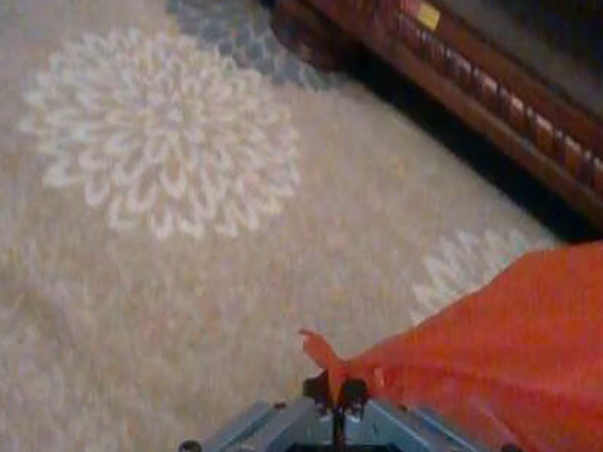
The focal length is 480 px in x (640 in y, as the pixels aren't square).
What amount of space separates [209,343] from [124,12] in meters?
0.46

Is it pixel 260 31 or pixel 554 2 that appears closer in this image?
pixel 554 2

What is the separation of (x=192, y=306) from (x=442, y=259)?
32.1cm

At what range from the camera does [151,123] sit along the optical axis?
58.2 cm

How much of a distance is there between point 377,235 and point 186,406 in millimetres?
294

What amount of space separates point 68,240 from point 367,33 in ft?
1.49

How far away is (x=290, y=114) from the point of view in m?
0.69

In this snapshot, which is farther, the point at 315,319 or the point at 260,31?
the point at 260,31

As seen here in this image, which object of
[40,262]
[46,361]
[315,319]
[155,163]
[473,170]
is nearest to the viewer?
[46,361]

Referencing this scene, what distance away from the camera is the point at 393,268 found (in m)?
0.57

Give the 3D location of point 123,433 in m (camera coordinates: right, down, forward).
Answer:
(-0.134, 0.117, 0.362)

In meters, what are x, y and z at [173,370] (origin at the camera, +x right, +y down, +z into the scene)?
(-0.107, 0.091, 0.406)

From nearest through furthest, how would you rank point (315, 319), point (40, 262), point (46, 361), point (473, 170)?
point (46, 361), point (40, 262), point (315, 319), point (473, 170)

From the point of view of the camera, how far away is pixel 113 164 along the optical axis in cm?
52.2

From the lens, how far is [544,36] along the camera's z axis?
0.59 metres

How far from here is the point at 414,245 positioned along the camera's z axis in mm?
602

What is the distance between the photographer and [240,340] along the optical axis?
0.44 m

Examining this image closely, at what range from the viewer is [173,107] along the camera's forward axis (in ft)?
2.01

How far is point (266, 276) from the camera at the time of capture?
49.9cm

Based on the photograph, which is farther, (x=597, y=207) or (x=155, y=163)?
(x=597, y=207)

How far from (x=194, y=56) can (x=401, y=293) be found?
39.1 cm

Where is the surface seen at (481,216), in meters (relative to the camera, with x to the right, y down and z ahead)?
(0.260, -0.010, 0.691)

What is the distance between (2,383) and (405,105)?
25.83 inches
